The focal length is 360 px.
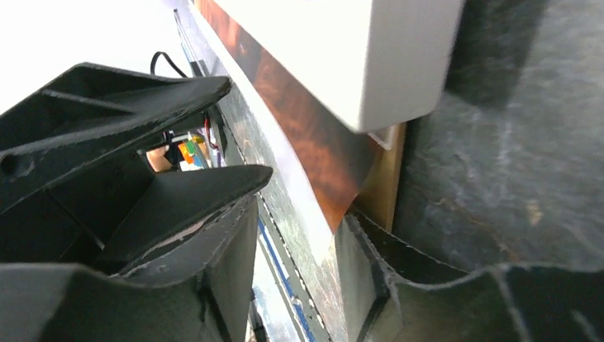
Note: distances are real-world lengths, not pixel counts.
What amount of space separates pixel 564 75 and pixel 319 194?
111mm

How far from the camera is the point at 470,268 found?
0.310 feet

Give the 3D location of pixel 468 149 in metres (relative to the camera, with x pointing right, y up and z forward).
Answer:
(0.038, 0.005, 0.082)

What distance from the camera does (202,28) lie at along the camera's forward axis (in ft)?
1.273

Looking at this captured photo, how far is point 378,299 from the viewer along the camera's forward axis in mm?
61

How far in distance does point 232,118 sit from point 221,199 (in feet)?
0.828

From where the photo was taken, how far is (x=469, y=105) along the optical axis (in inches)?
3.07

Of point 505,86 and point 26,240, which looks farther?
point 26,240

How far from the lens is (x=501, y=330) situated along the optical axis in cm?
3.2

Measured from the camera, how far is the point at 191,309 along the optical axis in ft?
0.181

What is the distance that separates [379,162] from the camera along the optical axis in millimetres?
113

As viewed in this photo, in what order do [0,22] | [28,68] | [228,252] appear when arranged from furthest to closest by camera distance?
1. [28,68]
2. [0,22]
3. [228,252]

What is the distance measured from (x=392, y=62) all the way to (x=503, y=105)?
25mm

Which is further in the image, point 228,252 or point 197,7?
point 197,7

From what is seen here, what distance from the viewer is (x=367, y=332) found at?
73mm

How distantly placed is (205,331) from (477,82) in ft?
0.237

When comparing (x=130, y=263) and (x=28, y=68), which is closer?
(x=130, y=263)

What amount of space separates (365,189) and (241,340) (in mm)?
63

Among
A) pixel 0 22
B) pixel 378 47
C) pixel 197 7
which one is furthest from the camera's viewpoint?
pixel 0 22

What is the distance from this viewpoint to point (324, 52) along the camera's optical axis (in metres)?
0.073

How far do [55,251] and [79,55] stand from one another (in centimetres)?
71.1

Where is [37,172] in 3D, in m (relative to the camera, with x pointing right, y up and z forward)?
(-0.095, 0.000, 0.126)

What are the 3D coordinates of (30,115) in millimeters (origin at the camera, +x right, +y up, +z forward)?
(-112, 23, 145)
